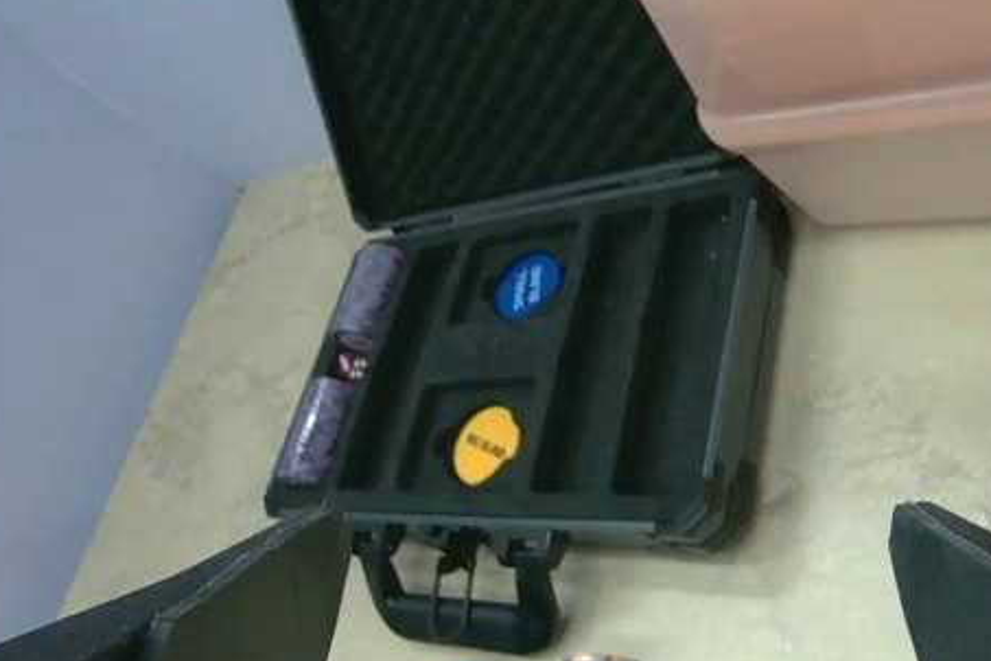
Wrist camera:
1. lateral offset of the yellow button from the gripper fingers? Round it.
8 centimeters left
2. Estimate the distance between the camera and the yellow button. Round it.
56 centimeters
